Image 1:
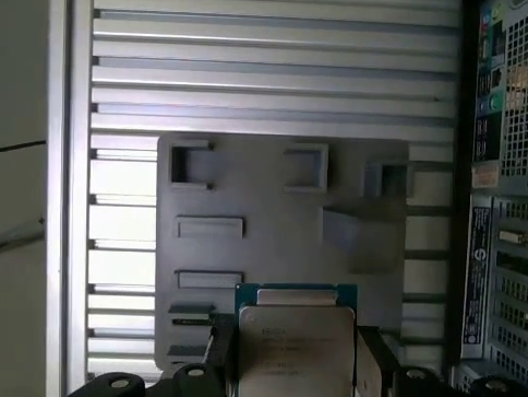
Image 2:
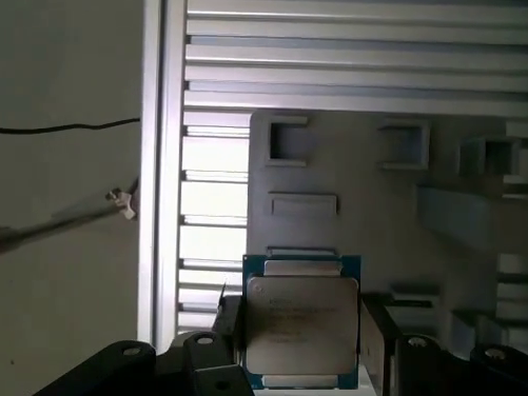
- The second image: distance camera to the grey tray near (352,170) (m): 0.355
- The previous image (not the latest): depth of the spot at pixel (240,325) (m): 0.156
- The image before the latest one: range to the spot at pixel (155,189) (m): 0.376
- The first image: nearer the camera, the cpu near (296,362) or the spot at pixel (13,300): cpu near (296,362)
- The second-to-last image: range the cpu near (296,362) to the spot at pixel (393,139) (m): 0.269
